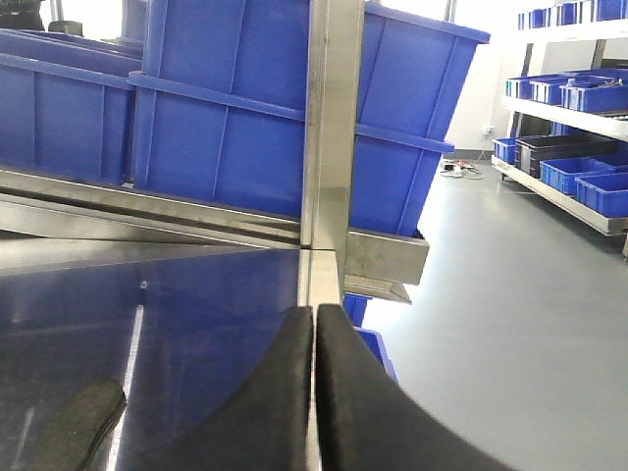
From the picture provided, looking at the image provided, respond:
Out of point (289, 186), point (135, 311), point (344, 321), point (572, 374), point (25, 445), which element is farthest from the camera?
point (572, 374)

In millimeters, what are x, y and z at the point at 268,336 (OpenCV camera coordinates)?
(-44, 108, 458)

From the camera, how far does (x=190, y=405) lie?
1.196ft

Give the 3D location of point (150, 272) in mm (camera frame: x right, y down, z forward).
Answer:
(-192, 59, 571)

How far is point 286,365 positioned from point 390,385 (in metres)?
0.019

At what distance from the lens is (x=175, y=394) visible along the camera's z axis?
1.231 feet

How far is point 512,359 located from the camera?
1.877 meters

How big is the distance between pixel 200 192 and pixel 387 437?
27.66 inches

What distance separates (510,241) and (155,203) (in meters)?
2.751

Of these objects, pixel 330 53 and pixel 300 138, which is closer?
pixel 330 53

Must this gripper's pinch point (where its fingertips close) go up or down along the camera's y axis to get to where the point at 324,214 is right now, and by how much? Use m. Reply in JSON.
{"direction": "up", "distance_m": 0.040}

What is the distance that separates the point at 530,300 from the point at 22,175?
7.319ft

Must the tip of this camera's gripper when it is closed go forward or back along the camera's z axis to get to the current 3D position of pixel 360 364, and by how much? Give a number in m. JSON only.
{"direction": "back", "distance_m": 0.032}

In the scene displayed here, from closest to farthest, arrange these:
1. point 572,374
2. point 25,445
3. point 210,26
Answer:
1. point 25,445
2. point 210,26
3. point 572,374

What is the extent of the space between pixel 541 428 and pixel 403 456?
1.745 m

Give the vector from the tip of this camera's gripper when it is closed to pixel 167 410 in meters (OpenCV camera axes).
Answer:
(-0.108, 0.108, 0.238)

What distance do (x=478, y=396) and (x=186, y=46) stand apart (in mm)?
1483

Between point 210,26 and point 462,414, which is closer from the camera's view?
point 210,26

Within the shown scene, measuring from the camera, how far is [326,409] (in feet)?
0.312

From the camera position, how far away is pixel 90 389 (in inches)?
14.10

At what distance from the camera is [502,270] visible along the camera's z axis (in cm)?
263.4

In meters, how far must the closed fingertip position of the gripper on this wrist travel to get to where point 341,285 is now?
0.557

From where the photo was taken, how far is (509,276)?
257.3 cm

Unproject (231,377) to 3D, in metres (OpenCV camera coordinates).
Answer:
(-0.068, 0.127, 0.398)

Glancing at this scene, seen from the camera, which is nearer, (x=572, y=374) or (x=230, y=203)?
(x=230, y=203)

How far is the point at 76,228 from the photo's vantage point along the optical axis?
65.2 cm

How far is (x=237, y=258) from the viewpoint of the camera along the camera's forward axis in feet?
2.042
